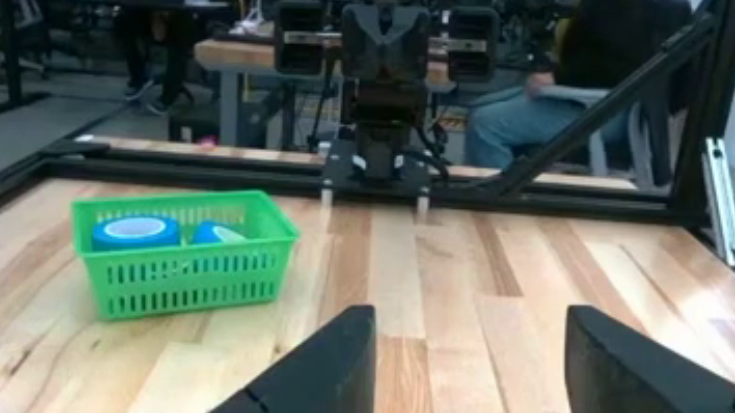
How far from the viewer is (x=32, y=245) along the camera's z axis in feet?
1.935

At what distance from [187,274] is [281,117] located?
2642 millimetres

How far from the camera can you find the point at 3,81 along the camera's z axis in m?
4.946

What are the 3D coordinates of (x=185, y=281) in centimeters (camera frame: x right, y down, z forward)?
(-12.7, 5.3, 48.4)

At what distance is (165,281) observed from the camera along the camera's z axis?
478 millimetres

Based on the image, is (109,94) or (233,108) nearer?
(233,108)

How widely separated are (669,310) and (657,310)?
0.46 inches

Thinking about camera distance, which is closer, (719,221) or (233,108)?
(719,221)

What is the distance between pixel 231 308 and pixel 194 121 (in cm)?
227.8

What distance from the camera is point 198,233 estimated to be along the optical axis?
1.723 feet

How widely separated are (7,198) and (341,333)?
2.251 ft

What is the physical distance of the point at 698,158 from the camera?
28.93 inches

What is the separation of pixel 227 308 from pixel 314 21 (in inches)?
9.87

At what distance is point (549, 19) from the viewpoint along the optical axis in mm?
2010

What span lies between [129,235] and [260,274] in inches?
3.79

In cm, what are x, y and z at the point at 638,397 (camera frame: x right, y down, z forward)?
(3.2, 2.3, 7.7)

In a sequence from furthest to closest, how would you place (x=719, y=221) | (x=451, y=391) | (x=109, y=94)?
(x=109, y=94)
(x=719, y=221)
(x=451, y=391)

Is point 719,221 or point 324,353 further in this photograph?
point 719,221

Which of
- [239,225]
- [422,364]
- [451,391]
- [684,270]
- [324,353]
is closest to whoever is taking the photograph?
[324,353]

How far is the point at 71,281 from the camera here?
53.2 cm

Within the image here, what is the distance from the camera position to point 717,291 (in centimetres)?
59.5

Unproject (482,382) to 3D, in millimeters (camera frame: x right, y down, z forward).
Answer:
(75, 115, 433)

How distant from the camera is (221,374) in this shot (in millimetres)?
427
